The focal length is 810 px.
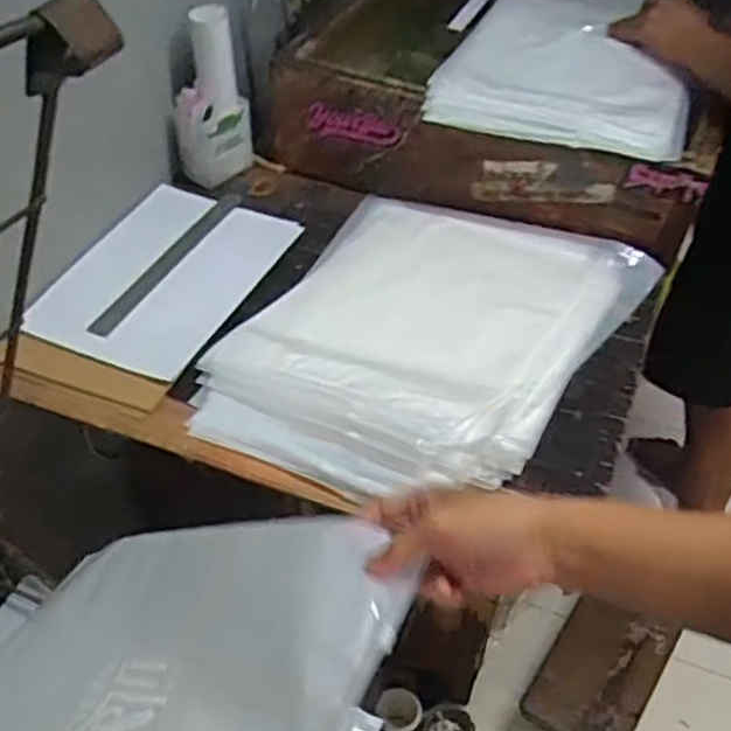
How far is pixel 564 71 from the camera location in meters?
1.08

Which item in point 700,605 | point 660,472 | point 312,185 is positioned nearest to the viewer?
point 700,605

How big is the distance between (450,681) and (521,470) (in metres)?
0.70

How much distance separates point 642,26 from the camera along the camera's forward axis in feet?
3.70

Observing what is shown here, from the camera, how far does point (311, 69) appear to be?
107.9cm

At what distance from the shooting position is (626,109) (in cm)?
103.7

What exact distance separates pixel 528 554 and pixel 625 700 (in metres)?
0.95

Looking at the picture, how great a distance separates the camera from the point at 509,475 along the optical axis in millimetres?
803

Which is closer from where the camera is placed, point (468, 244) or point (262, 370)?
point (262, 370)

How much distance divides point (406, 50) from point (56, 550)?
0.87m

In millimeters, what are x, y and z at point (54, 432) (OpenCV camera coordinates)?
(-338, 74, 884)

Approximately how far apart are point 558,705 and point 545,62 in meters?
0.96

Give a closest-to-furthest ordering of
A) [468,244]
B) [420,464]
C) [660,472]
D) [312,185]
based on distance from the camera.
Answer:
1. [420,464]
2. [468,244]
3. [312,185]
4. [660,472]

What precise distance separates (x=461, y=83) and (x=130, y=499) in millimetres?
644

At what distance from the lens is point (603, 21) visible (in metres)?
1.20

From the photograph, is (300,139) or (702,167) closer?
(702,167)

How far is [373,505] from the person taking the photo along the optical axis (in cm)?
77.9

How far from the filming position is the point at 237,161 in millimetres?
1170

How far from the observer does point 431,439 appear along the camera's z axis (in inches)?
30.66

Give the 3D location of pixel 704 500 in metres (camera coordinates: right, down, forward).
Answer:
(0.702, 0.280, 1.659)

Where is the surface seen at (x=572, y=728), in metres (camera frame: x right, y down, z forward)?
(0.331, 0.579, 1.252)

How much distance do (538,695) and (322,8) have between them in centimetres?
108.1

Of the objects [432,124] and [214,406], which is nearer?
[214,406]
